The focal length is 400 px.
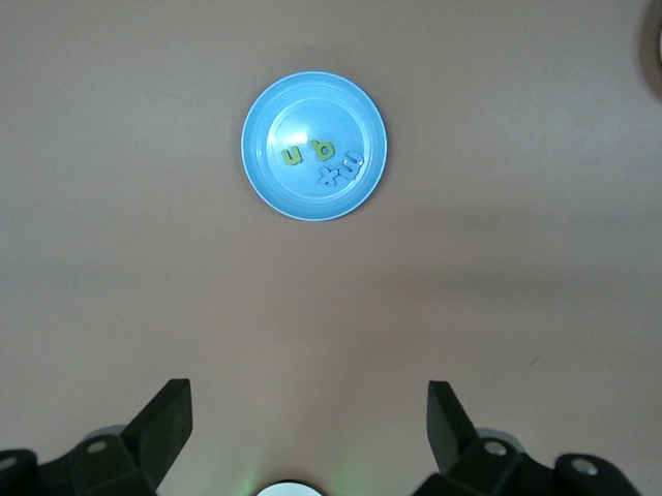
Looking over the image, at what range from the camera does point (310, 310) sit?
623mm

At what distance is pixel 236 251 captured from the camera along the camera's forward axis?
607 mm

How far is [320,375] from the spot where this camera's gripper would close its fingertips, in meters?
0.502

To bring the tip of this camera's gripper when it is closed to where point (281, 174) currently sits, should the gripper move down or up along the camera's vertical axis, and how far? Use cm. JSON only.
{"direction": "up", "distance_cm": 17.4}

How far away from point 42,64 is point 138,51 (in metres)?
0.138

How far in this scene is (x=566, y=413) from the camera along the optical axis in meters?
0.648

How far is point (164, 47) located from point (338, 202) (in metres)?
0.320

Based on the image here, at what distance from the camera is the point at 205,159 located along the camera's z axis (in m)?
0.578

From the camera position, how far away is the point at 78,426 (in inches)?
26.83

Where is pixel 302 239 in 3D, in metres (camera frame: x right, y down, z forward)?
(-0.047, -0.020, 0.599)

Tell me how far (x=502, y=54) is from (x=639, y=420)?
614 millimetres

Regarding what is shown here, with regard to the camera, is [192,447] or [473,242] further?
[192,447]

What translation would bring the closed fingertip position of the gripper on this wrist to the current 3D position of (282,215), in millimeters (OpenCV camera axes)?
(-65, -117, 428)

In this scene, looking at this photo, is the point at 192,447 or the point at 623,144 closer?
the point at 623,144

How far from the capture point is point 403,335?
62.8 centimetres

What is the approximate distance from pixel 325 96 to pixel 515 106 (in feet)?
0.865

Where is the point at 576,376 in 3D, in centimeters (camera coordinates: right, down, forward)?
(38.7, 19.8, 63.5)

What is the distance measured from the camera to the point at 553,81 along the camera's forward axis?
0.543 meters

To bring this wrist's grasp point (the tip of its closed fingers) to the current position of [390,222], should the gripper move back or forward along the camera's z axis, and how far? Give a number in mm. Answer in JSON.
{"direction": "forward", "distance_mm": 426}

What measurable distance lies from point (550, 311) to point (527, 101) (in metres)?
0.313

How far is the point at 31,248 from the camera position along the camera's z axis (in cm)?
61.5

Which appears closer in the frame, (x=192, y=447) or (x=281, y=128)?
(x=281, y=128)

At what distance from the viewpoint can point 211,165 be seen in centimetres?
58.0

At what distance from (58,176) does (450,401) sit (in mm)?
660

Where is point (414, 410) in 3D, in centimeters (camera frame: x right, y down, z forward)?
(13.1, 26.0, 65.6)
